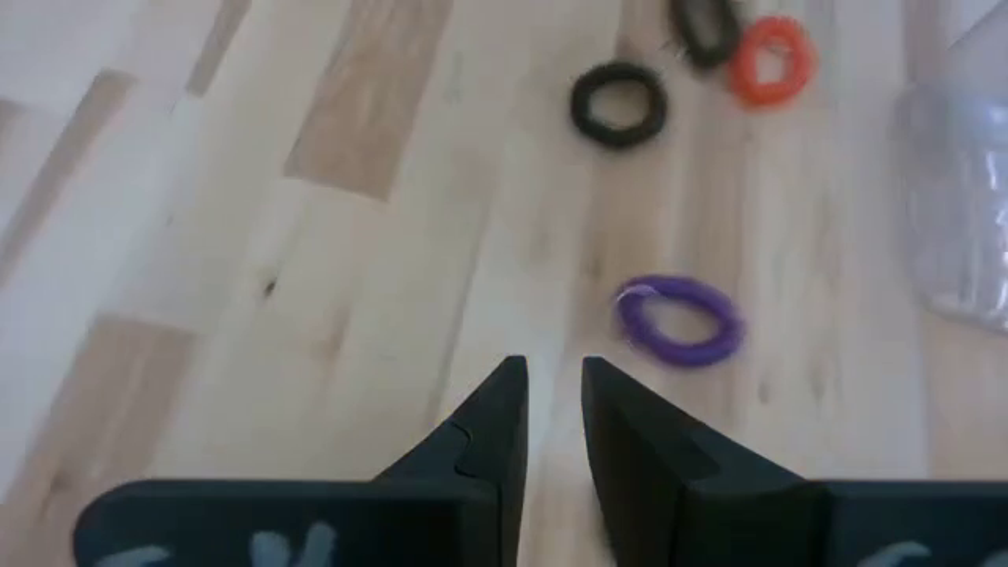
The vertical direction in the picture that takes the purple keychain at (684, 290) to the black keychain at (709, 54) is up.
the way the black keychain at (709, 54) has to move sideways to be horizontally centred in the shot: left.
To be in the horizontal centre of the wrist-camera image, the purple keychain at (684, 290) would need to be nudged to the left.
